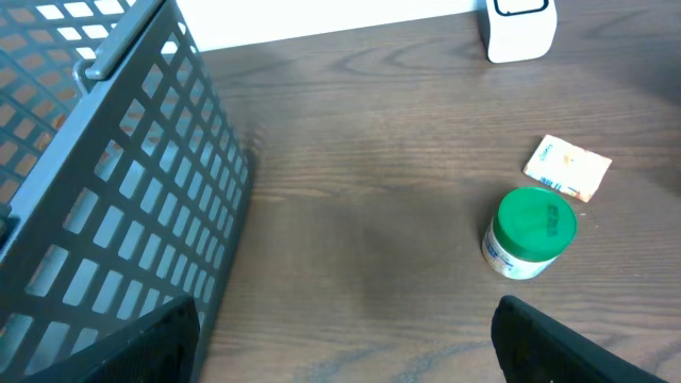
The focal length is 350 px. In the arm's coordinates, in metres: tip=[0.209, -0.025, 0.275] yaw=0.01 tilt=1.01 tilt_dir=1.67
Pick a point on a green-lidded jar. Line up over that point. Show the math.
Green-lidded jar: at (530, 233)
Spot straight below the gripper: (384, 378)
Offset right in the image ≈ 0.138 m
Offset up in the image ≈ 0.108 m
Image right, in the arm's axes = (cos(yaw), sin(yaw)) = (cos(0.01), sin(0.01)) = (1.000, 0.010)
Image up, in the arm's axes = (-sin(yaw), cos(yaw)) = (-0.010, 1.000)
Move = offset right · image right + offset up · image up = 0.138 · (1.000, 0.010) + 0.108 · (-0.010, 1.000) = (0.137, 0.109) m
Target = tip + move = (0.209, -0.025) + (0.137, 0.109) = (0.346, 0.084) m
Distance to move = √(0.137² + 0.109²) = 0.175 m
Lined up already (within 0.02 m)? 0.175 ≥ 0.02, so no
